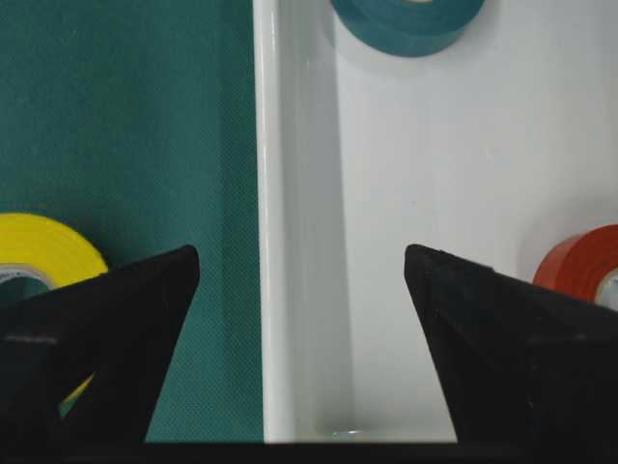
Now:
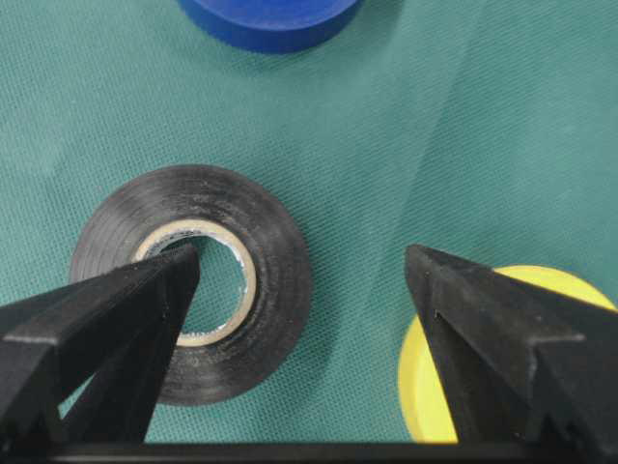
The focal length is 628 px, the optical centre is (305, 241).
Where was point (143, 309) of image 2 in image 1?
on the gripper
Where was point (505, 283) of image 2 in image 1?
on the gripper
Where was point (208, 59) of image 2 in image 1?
out of view
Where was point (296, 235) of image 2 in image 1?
out of view
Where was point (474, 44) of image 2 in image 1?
out of view
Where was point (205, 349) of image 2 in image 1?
out of view
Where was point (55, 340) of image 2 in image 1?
on the gripper
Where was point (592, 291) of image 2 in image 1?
[41, 219]
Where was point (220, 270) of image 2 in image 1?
out of view
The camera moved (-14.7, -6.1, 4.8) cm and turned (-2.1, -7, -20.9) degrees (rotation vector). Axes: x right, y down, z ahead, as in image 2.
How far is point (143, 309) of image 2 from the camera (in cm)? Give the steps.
Match in image 1: it moves with the camera, so can't triangulate
Depth ≈ 12.1 cm
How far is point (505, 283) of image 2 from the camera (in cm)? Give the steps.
Match in image 1: it moves with the camera, so can't triangulate
Depth ≈ 11.4 cm
